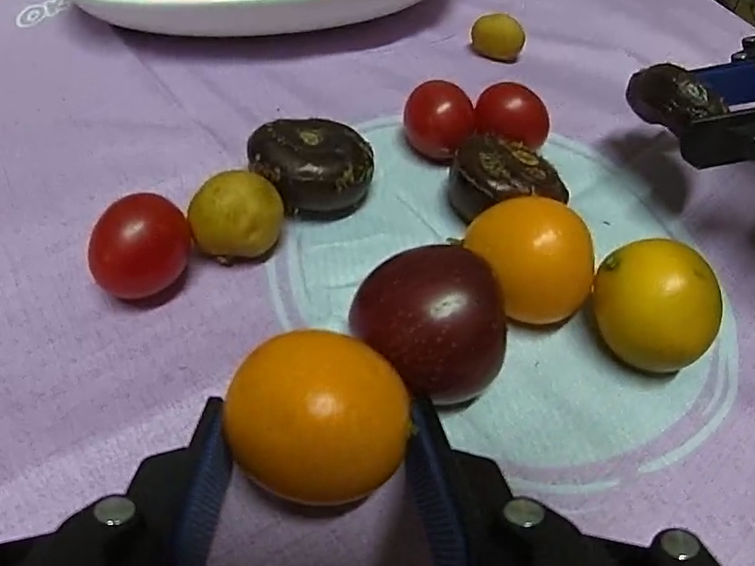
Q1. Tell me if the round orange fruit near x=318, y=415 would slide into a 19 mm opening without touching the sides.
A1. No

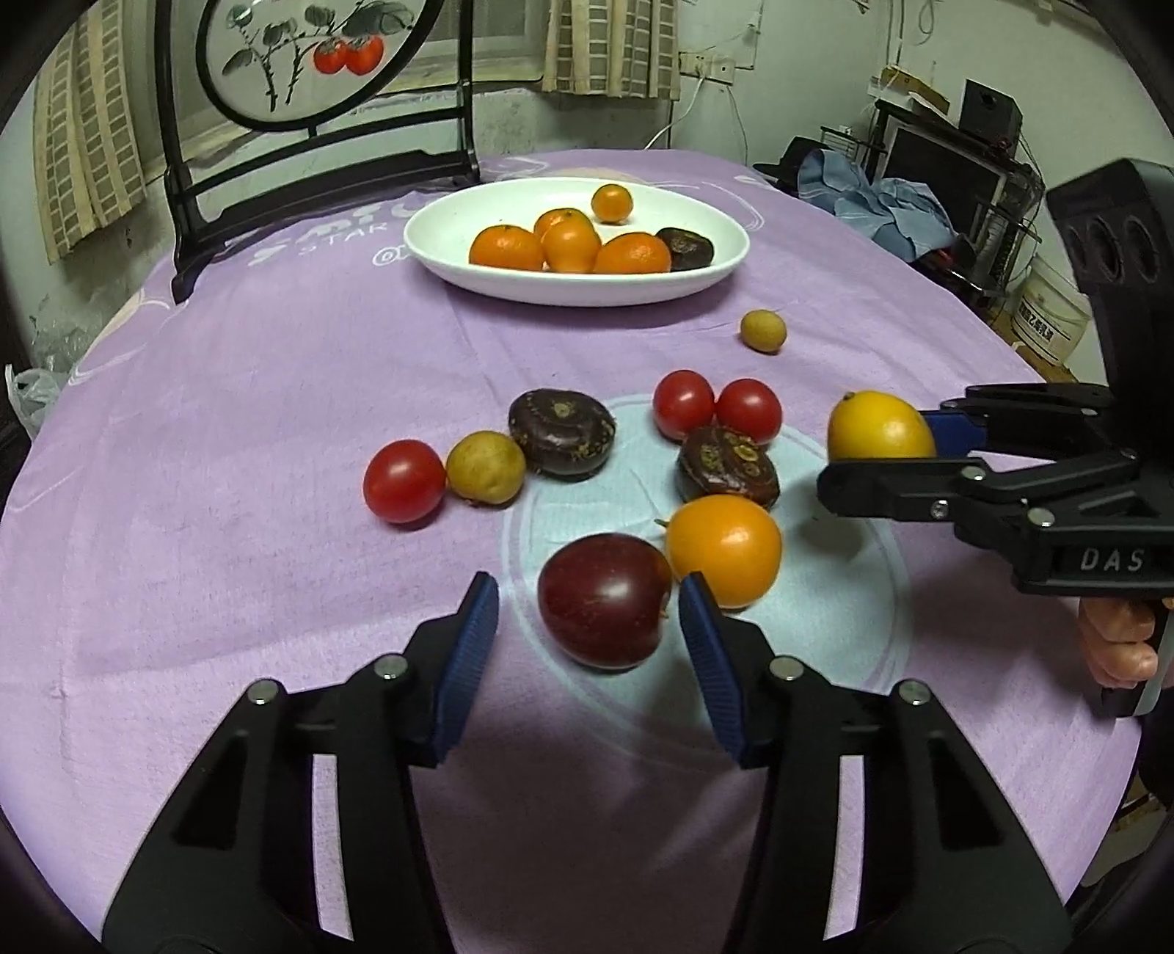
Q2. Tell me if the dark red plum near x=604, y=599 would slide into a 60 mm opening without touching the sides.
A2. Yes

